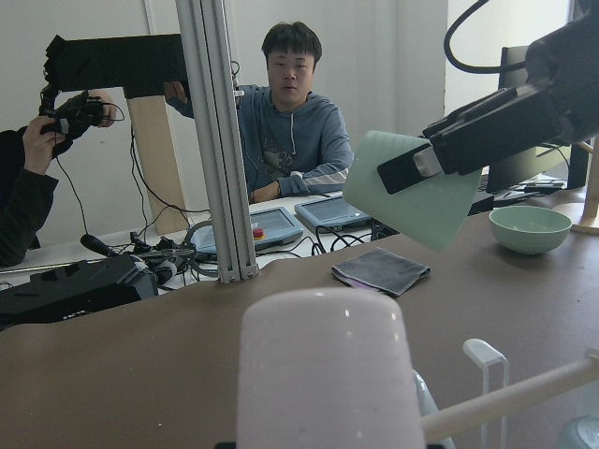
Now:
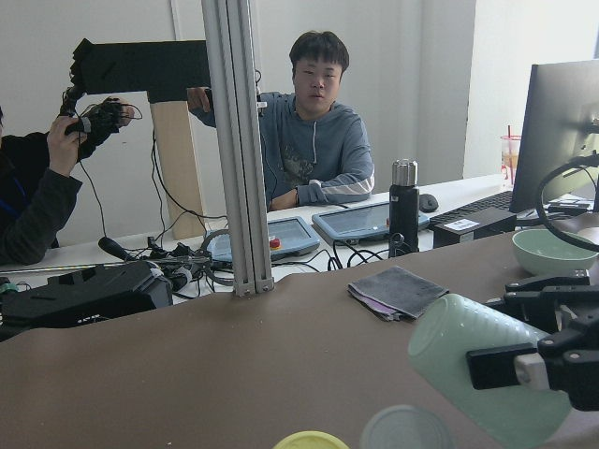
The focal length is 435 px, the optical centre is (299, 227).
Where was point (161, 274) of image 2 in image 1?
[145, 267]
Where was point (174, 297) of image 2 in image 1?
[160, 290]
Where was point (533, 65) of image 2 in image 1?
[504, 48]
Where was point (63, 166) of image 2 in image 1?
[38, 165]
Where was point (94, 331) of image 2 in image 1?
[79, 324]
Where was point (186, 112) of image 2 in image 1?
[164, 107]
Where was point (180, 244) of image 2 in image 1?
[163, 238]
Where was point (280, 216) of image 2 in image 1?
[262, 207]
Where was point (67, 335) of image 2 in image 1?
[53, 329]
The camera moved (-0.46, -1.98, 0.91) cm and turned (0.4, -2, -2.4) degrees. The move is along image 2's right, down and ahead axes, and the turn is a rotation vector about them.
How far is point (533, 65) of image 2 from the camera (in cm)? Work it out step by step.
In image 1: (504, 48)
Lens distortion: small
Without the rotation = (504, 48) rotated by (-0.4, 2, 2.4) degrees = (530, 58)
Shift in y = 58 - 65 = -7 px, too small to triangulate
Estimated depth: about 86.9 cm
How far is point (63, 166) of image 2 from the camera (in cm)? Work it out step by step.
In image 1: (38, 165)
Lens distortion: small
Without the rotation = (38, 165) rotated by (-0.4, 2, 2.4) degrees = (61, 159)
Shift in y = 159 - 166 = -7 px, too small to triangulate
Estimated depth: about 119.1 cm
